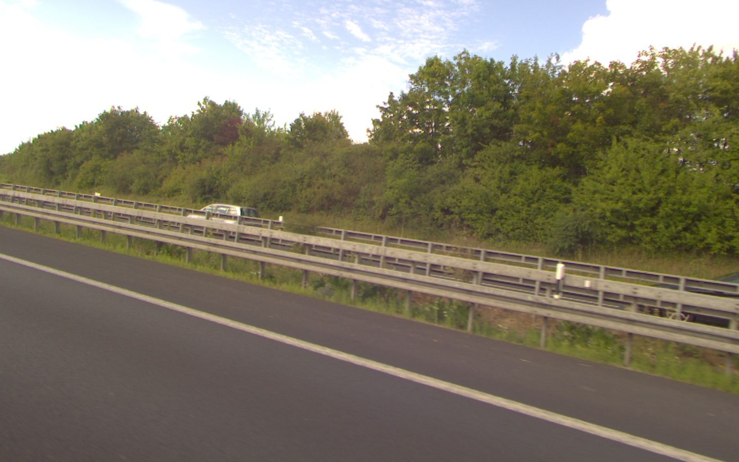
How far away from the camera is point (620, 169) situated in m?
27.0

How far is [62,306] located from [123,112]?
72560mm

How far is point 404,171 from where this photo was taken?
36.1m

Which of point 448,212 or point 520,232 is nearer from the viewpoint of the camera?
point 520,232

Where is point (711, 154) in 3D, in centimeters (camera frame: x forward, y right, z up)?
(2667, 1766, 378)

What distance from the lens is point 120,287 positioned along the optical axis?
347 inches

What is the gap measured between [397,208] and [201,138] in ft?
98.6

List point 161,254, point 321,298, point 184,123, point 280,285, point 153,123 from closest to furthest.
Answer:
point 321,298 < point 280,285 < point 161,254 < point 184,123 < point 153,123

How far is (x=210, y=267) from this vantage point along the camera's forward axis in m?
12.6

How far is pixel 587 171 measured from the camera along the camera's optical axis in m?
32.9

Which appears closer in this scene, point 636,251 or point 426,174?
point 636,251

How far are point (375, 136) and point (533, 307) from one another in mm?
35558

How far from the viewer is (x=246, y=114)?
5455 centimetres

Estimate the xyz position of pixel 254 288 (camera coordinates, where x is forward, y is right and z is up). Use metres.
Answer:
(10.63, -2.34, -1.13)

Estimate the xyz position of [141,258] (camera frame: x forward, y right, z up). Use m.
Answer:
(13.62, -5.93, -0.69)

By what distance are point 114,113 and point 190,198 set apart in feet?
86.0

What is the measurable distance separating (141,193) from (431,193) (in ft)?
119

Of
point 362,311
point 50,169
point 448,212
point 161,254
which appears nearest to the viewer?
point 362,311

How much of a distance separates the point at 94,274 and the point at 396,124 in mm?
31951

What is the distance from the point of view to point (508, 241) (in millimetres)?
31354

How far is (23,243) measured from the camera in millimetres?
13335

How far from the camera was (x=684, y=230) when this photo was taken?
88.9 ft
